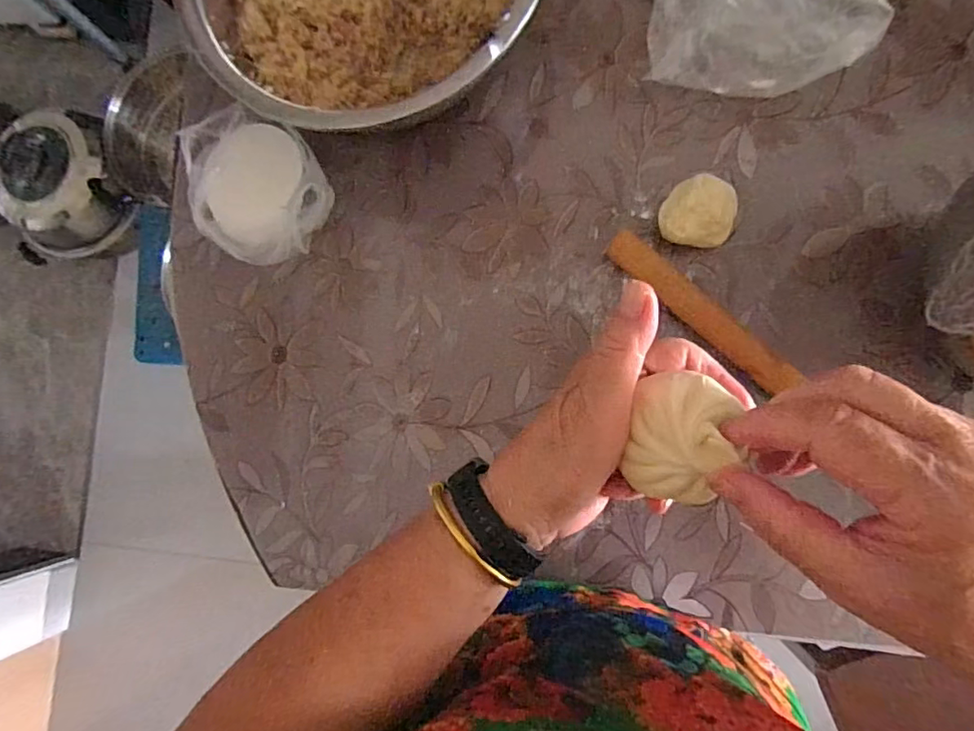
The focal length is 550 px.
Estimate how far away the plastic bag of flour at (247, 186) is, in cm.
53.2
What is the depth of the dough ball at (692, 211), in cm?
48.3
